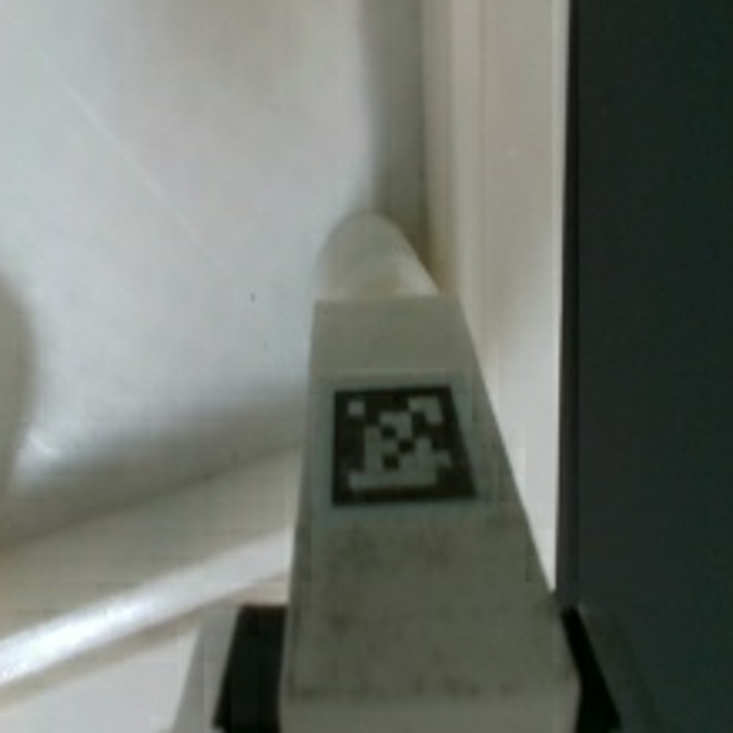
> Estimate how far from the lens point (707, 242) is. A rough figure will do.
~168 mm
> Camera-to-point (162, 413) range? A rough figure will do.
~145 mm
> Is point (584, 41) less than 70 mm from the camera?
No
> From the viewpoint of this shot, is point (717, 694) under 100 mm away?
No
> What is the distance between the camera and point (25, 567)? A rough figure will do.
~137 mm
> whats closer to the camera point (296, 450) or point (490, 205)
Point (490, 205)
